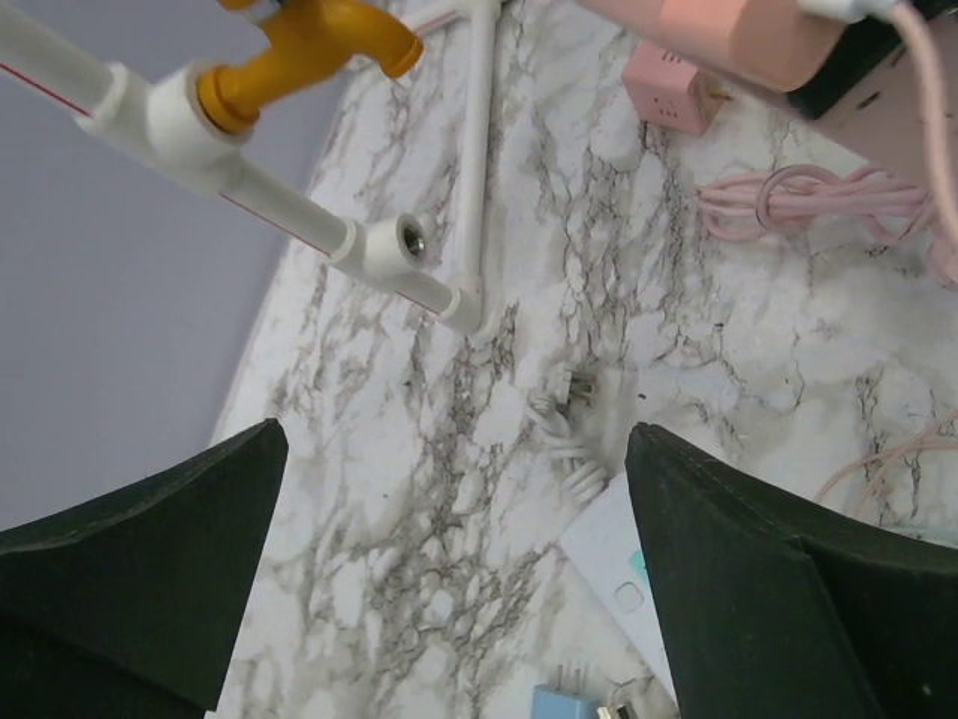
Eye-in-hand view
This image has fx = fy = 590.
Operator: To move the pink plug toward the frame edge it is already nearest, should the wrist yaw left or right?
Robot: left
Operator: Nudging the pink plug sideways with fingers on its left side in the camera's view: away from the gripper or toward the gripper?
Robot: away from the gripper
